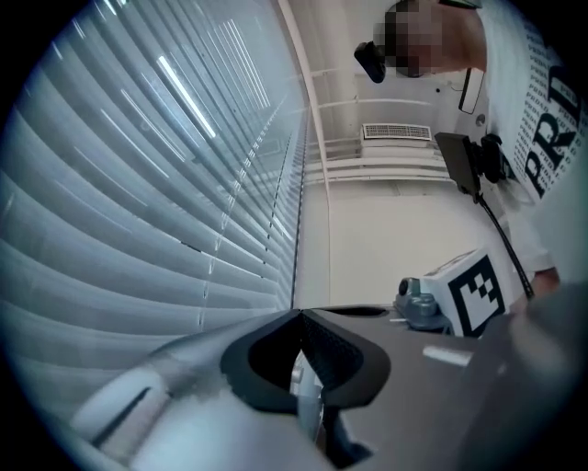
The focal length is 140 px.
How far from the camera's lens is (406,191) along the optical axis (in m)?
1.711

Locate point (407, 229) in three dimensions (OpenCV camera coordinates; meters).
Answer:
(1.401, -0.090, 1.483)

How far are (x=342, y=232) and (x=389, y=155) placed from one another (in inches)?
46.39

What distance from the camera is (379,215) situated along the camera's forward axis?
165.2cm

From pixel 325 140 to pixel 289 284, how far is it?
2289 mm

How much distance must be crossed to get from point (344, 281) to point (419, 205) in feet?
5.043

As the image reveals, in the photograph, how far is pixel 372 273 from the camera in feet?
4.526

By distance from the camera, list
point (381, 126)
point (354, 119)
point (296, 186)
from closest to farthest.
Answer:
point (296, 186)
point (381, 126)
point (354, 119)

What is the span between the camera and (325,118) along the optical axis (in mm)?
1561

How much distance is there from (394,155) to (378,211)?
0.769 meters

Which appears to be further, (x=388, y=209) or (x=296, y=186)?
(x=388, y=209)

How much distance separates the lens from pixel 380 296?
1266 mm

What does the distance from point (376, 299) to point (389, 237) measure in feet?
2.435

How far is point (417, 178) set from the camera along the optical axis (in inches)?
58.71

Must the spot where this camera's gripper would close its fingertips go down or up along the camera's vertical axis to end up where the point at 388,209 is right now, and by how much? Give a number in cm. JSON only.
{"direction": "up", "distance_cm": 42.4}

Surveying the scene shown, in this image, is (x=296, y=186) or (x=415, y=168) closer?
(x=296, y=186)

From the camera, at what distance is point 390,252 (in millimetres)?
1424

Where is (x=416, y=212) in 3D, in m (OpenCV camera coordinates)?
(1.647, -0.338, 1.543)

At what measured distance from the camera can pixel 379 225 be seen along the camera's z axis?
1593 mm

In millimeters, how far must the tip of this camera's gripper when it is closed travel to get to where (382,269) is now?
1606

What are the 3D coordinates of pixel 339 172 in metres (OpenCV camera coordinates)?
(0.552, -0.827, 1.653)

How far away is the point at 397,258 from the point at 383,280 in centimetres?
31.6

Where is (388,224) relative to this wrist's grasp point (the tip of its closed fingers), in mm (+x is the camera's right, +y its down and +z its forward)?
(1155, -214, 1465)

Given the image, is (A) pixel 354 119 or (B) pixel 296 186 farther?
(A) pixel 354 119

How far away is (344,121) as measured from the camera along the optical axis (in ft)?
5.119

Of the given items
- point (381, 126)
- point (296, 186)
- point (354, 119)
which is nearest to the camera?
point (296, 186)
